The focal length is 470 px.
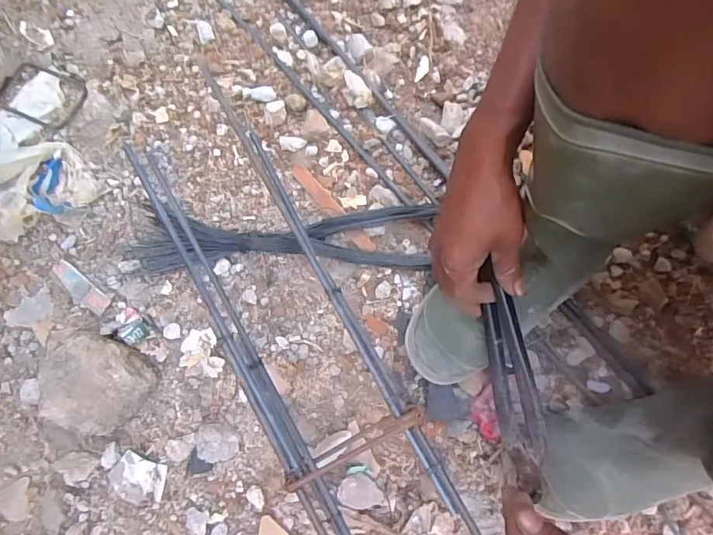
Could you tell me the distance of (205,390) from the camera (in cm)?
52.1

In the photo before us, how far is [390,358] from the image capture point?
527 mm

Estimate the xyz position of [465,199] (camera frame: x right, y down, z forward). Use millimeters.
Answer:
(87, -54, 376)

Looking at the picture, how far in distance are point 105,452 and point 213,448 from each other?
127 mm

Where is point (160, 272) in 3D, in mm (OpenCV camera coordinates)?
(-230, 6, 552)

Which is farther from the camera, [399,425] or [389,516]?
[389,516]

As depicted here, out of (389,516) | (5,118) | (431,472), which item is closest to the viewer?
(431,472)

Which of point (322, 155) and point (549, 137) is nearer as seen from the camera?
point (549, 137)

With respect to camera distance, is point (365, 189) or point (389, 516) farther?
point (365, 189)

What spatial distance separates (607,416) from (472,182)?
11.03 inches

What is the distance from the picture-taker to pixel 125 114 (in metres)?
0.60

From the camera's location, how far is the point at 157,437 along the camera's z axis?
0.51 m

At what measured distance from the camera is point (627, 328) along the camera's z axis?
522 millimetres

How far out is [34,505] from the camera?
499mm

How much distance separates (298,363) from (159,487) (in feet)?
0.64

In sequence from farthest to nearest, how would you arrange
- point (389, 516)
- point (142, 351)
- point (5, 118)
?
point (5, 118)
point (142, 351)
point (389, 516)

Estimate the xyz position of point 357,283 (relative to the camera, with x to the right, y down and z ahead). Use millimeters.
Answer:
(1, 19, 554)

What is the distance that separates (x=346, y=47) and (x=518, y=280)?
1.293 ft

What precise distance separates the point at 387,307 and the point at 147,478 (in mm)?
319

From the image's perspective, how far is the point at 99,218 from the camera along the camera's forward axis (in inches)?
22.82

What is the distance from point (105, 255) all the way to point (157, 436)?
225mm

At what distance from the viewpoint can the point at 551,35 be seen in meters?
0.23

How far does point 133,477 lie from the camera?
1.631 feet
